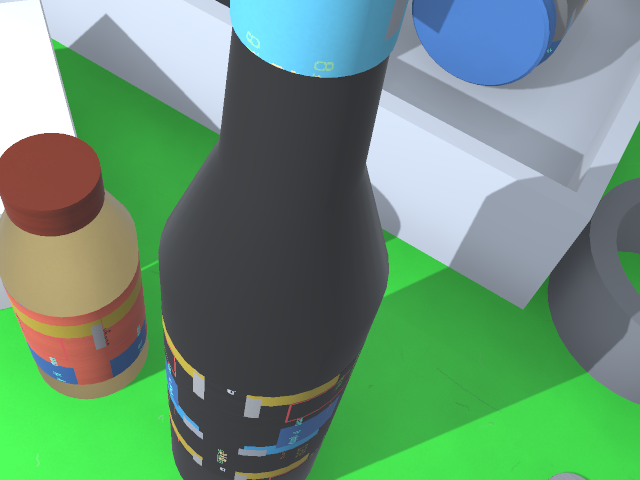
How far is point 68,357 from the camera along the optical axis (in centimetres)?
27.2

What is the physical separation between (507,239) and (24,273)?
20.3 cm

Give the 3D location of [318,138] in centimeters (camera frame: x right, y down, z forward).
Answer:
(0.0, -1.8, 13.4)

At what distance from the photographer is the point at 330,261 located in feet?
0.532

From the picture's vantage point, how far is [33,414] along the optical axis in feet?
0.977

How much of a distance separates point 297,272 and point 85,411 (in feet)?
0.587

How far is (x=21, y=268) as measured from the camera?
23.2 cm

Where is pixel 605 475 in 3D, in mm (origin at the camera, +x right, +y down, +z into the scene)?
(123, 101, 317)

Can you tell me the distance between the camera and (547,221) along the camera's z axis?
312mm

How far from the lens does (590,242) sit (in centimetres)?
32.7

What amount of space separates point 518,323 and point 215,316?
0.220 metres

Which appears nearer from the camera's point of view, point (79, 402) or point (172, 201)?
point (79, 402)

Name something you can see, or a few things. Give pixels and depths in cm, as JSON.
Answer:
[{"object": "bottle", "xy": [71, 267], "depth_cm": 23.2}]

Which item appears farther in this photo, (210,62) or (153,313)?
(210,62)

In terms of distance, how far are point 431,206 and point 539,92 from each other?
0.490 feet

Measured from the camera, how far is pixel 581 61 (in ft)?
1.538

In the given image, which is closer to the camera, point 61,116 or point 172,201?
point 61,116

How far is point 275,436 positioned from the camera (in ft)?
0.722
